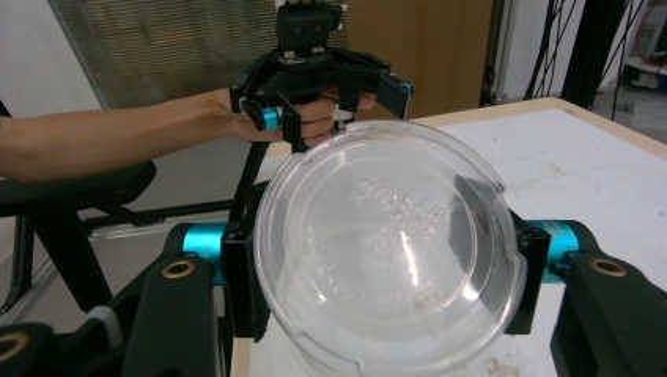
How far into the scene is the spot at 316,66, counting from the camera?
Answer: approximately 29.0 cm
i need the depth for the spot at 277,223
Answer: approximately 8.8 cm
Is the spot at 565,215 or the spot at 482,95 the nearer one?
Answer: the spot at 565,215
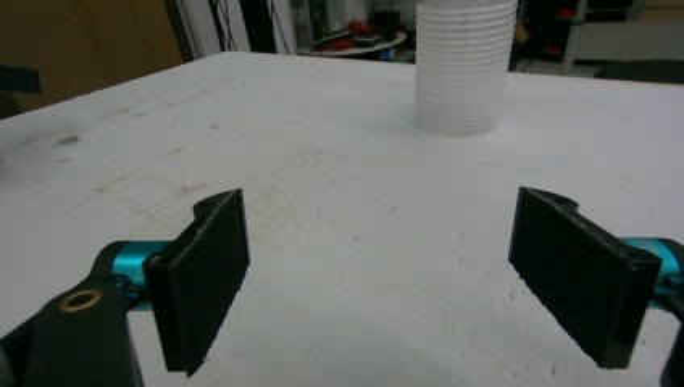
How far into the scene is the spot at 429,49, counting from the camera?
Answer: approximately 25.5 cm
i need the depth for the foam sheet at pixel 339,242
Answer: approximately 18.7 cm
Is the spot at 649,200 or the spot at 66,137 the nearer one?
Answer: the spot at 649,200
